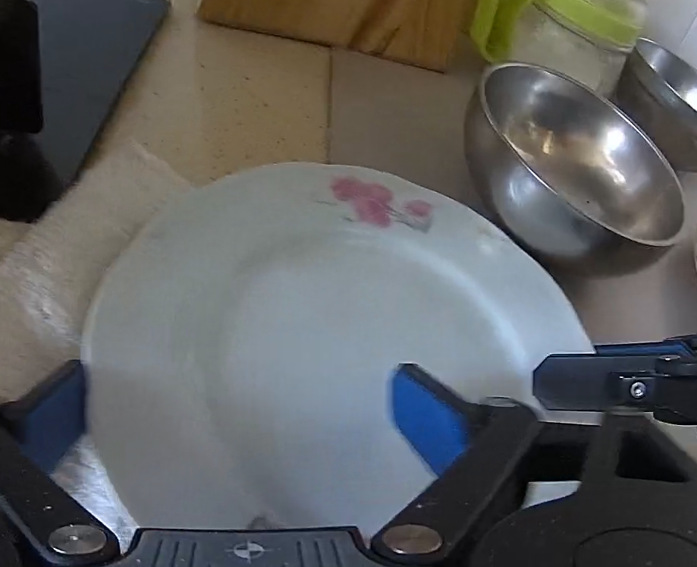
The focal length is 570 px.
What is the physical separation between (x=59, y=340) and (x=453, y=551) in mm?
123

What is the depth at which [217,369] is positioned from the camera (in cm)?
15.7

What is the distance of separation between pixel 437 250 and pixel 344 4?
0.576ft

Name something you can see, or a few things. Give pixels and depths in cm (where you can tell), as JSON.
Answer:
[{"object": "pale speckled bench", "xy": [249, 91], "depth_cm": 27.0}, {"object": "black glass hob", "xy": [89, 53]}]

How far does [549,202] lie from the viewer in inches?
8.12

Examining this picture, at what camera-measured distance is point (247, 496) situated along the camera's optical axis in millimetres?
139

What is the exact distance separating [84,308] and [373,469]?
0.313ft

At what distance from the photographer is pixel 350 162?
10.18 inches

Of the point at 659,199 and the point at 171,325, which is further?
the point at 659,199

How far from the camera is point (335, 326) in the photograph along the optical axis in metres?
0.18

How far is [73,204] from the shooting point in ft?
0.55

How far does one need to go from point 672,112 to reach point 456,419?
319 mm

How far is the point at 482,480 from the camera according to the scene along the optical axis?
0.08 metres

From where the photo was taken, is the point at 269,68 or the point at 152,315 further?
the point at 269,68

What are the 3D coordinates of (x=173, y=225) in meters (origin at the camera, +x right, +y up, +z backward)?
(-0.054, 0.018, -0.169)

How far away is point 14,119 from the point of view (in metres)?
0.18

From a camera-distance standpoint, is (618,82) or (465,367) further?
(618,82)

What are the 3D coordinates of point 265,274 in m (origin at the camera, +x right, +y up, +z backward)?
(-0.026, 0.003, -0.178)
